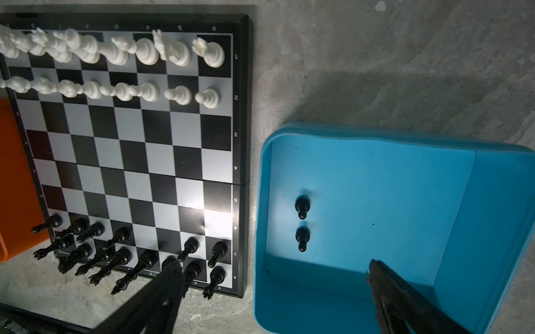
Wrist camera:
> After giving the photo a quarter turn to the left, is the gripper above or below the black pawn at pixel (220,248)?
above
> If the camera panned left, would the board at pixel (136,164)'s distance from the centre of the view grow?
no
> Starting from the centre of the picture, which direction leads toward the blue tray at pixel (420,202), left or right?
right
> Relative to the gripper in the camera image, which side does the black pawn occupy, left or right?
left
